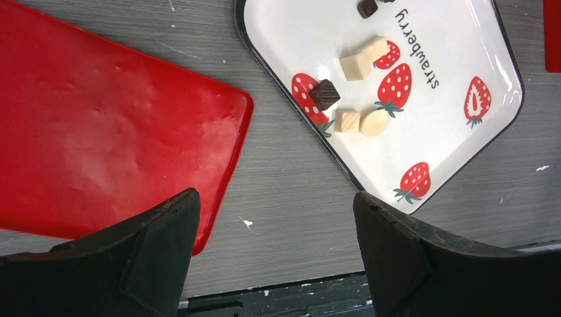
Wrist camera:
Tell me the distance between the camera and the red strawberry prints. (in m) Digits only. 0.347
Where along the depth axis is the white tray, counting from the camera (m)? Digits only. 0.351
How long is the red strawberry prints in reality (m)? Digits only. 0.059
